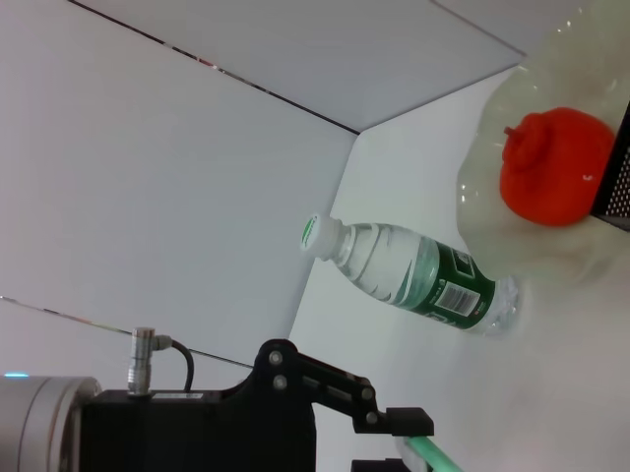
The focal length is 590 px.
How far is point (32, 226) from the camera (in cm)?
80.3
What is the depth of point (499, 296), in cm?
46.4
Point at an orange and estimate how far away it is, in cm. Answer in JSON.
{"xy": [550, 176], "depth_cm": 42.7}
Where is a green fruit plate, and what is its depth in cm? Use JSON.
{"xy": [487, 231], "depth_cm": 47.4}
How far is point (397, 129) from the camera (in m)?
0.816
